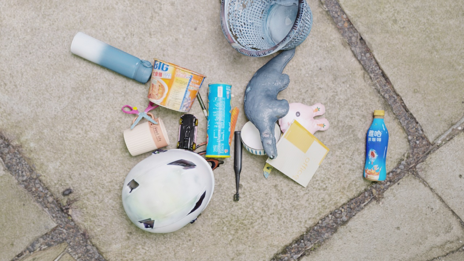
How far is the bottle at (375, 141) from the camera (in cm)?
103.5
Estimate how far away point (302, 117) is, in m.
0.981
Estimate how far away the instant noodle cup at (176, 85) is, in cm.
91.0
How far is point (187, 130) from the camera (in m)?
0.955
